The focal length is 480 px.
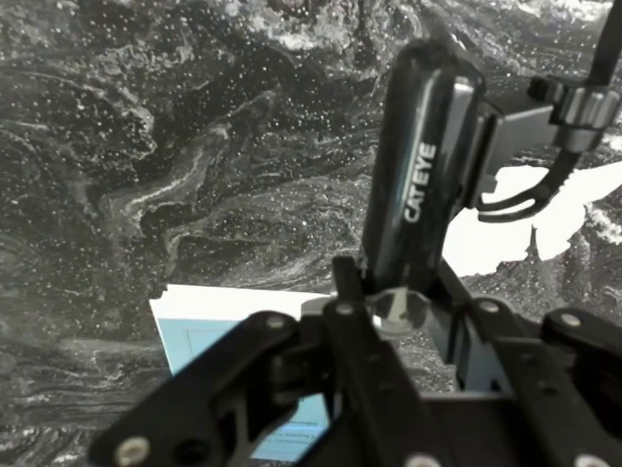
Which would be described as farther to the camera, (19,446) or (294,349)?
(19,446)

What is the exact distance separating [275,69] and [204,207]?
108 mm

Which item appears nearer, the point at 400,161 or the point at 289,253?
the point at 400,161

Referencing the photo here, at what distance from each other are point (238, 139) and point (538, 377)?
0.745 feet

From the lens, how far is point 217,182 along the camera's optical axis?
1.002 feet

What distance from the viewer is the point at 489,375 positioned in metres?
0.10

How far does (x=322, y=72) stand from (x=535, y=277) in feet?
0.73

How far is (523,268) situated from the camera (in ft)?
1.15

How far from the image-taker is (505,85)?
10.32 inches

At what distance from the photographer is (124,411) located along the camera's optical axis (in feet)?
1.59

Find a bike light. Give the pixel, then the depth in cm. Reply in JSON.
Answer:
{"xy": [416, 162], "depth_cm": 12.4}

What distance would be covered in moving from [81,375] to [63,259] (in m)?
0.15

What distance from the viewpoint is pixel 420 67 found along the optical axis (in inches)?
4.57

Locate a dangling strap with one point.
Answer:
(611, 46)

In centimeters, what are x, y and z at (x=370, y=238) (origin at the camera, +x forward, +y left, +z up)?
(14.3, -1.8, -0.1)

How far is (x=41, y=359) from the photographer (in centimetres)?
43.0

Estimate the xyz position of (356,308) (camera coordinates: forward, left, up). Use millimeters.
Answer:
(126, -12, -20)

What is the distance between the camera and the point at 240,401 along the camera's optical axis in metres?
0.10

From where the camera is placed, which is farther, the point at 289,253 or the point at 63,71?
the point at 289,253
